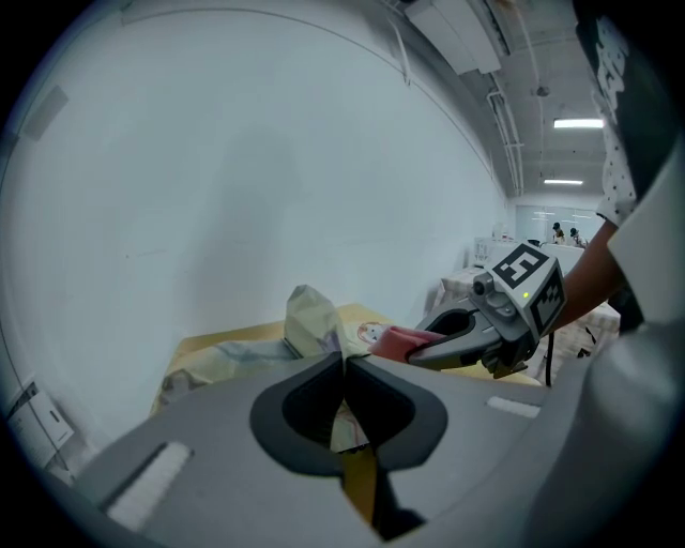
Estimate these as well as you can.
Q: How far away from the viewer does the surface at column 408, row 126 sit (inches)? Answer in JSON.
A: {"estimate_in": 26.1}
Q: Looking at this photo, what's the depth of the surface at column 446, row 292 (inches)? Answer in JSON.
A: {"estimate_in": 34.3}
Q: depth of the surface at column 347, row 258
(Unit: inches) Answer in JSON.
A: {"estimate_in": 22.4}
